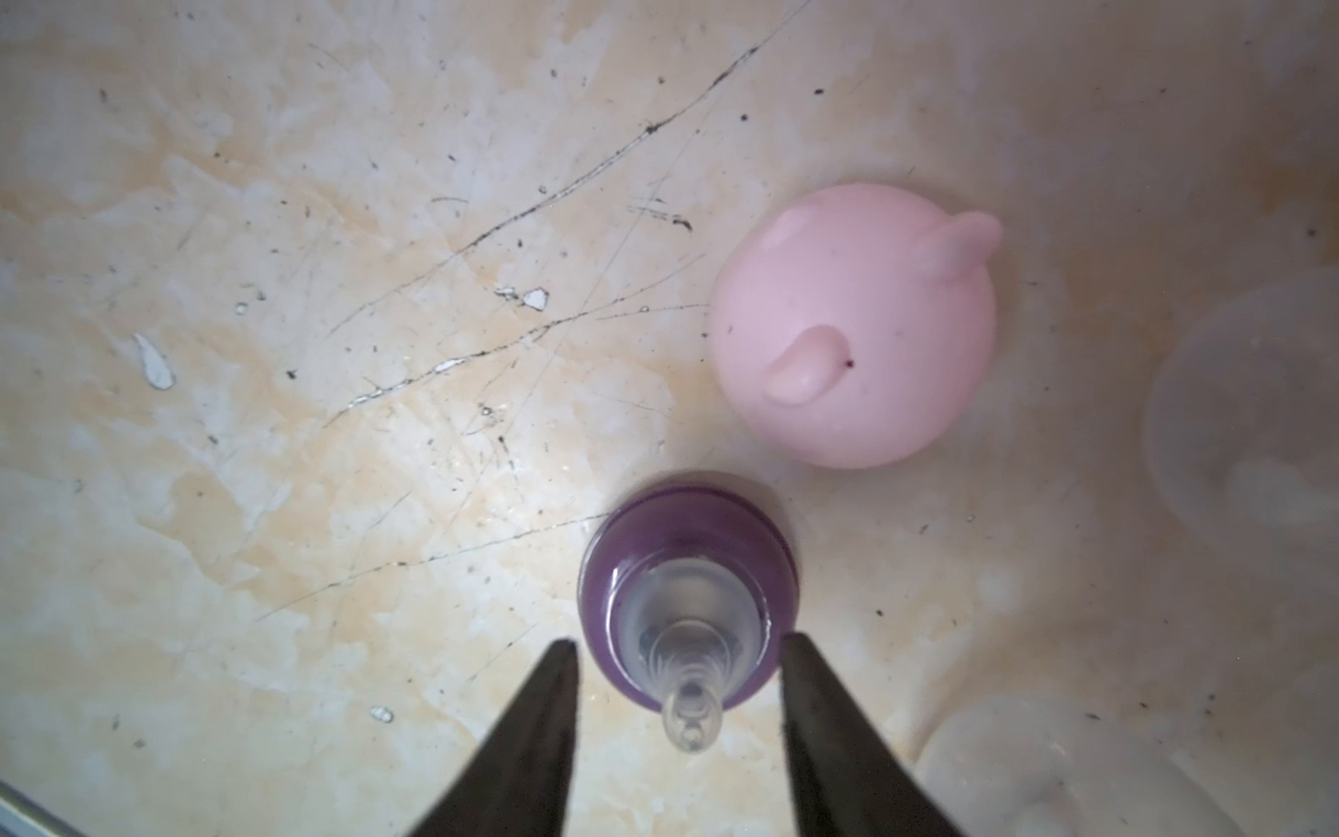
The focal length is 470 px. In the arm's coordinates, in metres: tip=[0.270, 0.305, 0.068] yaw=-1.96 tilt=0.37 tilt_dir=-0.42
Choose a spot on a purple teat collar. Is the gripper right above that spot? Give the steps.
Purple teat collar: pixel (623, 552)
Spot straight below the gripper: (674, 560)
Gap right in the image ≈ -0.015 m
Gap up in the image ≈ 0.011 m
Image right, in the arm's axes = (cos(yaw), sin(yaw)) = (cos(-1.96), sin(-1.96)) = (-0.379, -0.925)
Image up, in the arm's axes = (-sin(yaw), cos(yaw)) = (0.925, -0.379)
Move = gap right * image right + gap up * image up = -0.015 * (-0.379, -0.925) + 0.011 * (0.925, -0.379) = (0.016, 0.010) m
Target = tip + move = (0.270, 0.305) + (0.016, 0.010) = (0.286, 0.315) m
Distance to move = sqrt(0.016^2 + 0.010^2) = 0.019 m
Lined up (within 0.02 m)? 0.019 < 0.02, so yes
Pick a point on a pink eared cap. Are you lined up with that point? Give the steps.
Pink eared cap: pixel (855, 326)
Spot straight below the gripper: (674, 560)
Gap right in the image ≈ 0.034 m
Gap up in the image ≈ 0.067 m
Image right, in the arm's axes = (cos(yaw), sin(yaw)) = (cos(-1.96), sin(-1.96)) = (-0.379, -0.925)
Image up, in the arm's axes = (-sin(yaw), cos(yaw)) = (0.925, -0.379)
Move = gap right * image right + gap up * image up = 0.034 * (-0.379, -0.925) + 0.067 * (0.925, -0.379) = (0.049, -0.057) m
Target = tip + move = (0.270, 0.305) + (0.049, -0.057) = (0.319, 0.248) m
Distance to move = sqrt(0.049^2 + (-0.057)^2) = 0.075 m
Lined up (within 0.02 m)? 0.075 >= 0.02, so no
